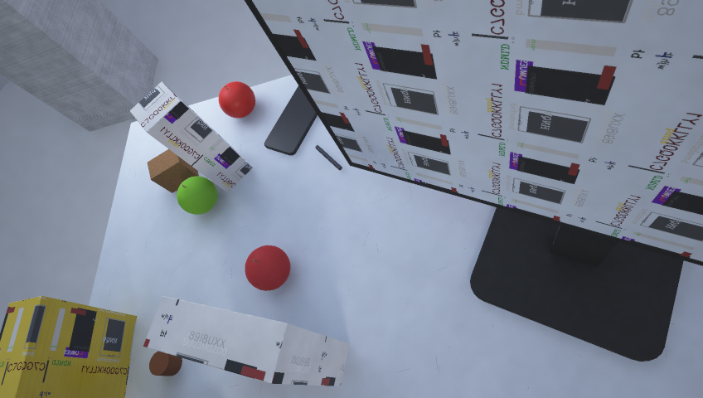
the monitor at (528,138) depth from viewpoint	30.5 cm
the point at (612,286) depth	48.5 cm
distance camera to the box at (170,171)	74.9 cm
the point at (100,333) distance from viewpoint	62.2 cm
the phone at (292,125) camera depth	76.1 cm
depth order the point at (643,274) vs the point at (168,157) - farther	the point at (168,157)
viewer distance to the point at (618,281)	48.5 cm
